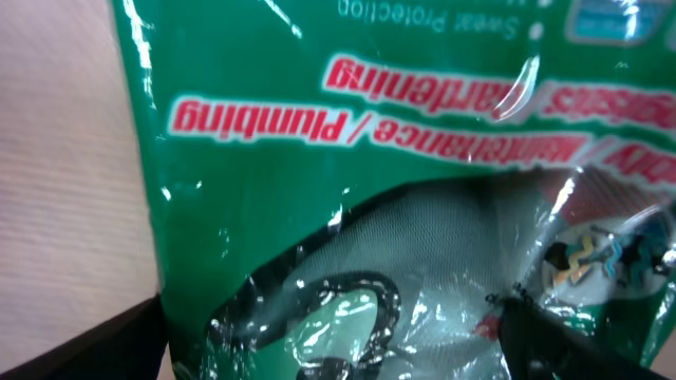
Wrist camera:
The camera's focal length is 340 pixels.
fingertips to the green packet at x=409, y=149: 50mm.
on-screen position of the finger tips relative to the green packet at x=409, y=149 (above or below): Below.
